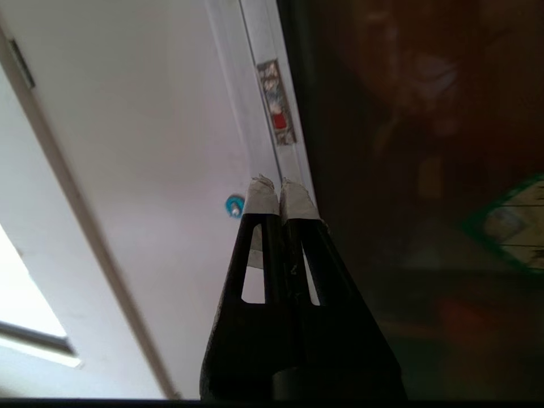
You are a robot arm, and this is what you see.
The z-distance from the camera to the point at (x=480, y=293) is 43.4 cm.
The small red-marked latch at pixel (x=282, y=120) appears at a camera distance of 37.8 cm.
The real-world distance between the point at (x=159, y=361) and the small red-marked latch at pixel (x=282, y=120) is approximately 105.2 cm.
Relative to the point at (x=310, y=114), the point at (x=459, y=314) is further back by 6.7 cm.
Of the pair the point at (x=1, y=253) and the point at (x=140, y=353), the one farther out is the point at (x=1, y=253).
